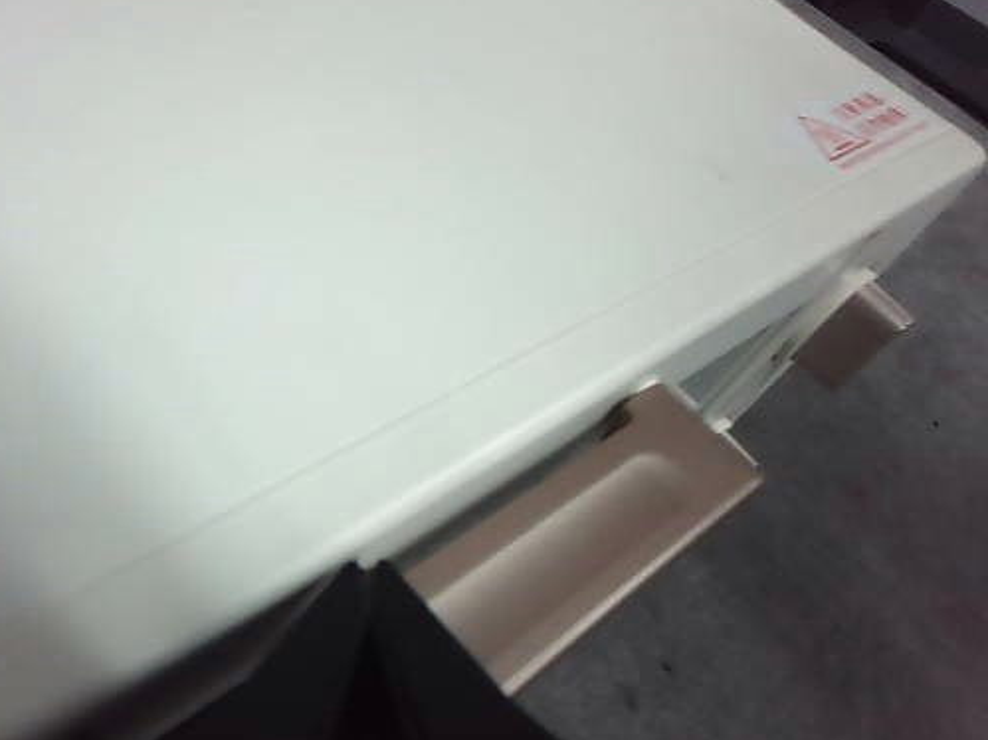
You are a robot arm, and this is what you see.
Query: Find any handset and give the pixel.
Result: Handset not found
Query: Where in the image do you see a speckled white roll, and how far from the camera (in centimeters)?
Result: Not in the image
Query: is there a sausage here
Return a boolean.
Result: False
